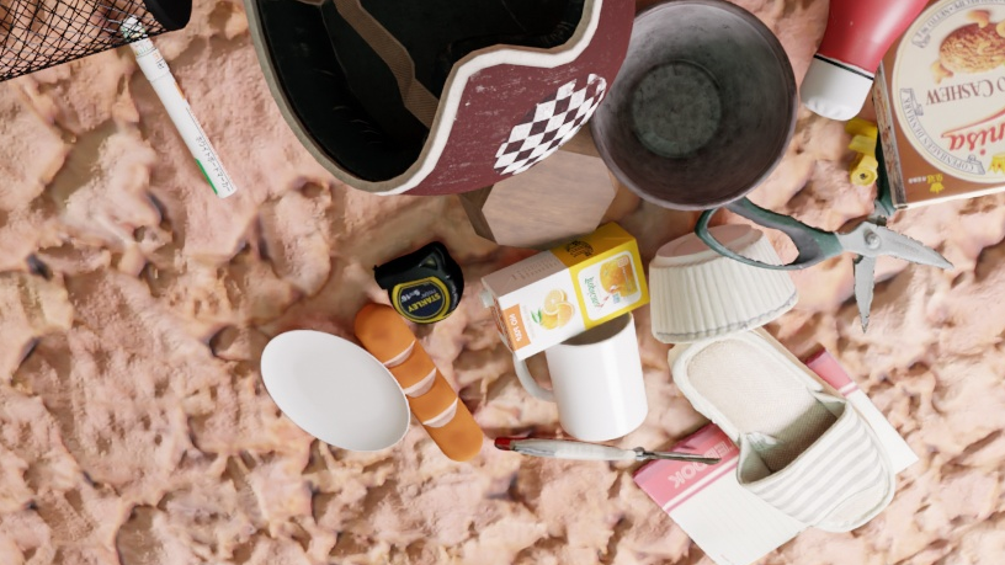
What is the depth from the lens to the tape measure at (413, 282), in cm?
89.7
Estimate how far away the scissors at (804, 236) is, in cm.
82.2
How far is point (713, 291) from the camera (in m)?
0.831
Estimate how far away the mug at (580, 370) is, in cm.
92.3
